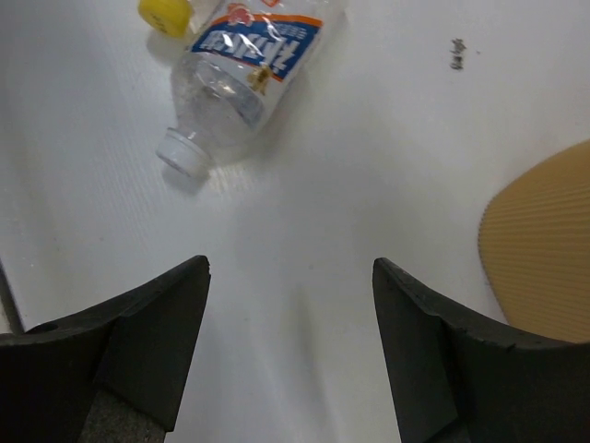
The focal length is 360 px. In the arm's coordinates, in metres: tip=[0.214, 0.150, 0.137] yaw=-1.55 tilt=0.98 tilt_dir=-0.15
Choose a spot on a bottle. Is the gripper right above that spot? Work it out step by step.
Bottle: pixel (232, 76)
Spot straight below the gripper: (254, 258)
Offset right in the picture ≈ -0.023 m
Offset up in the picture ≈ 0.105 m
Picture right, in the arm's axes = (cos(yaw), sin(yaw)) = (cos(-1.55), sin(-1.55)) = (0.021, -1.000)
Picture up, in the arm's axes = (-sin(yaw), cos(yaw)) = (1.000, 0.021)
Move = offset right × picture right + offset up × picture up = -0.023 × (0.021, -1.000) + 0.105 × (1.000, 0.021) = (0.105, 0.025) m
Target = tip + move = (0.214, 0.150) + (0.105, 0.025) = (0.319, 0.175) m
Distance to move = √(0.105² + 0.025²) = 0.108 m
Lined up (within 0.02 m)? 0.108 ≥ 0.02, so no
